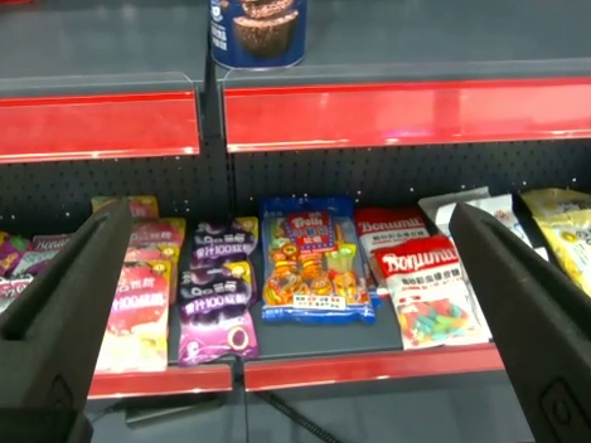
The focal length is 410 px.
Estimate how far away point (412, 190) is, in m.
0.761
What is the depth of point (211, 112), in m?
0.275
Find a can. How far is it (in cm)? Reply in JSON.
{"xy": [258, 27], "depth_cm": 25.1}
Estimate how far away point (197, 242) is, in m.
0.692
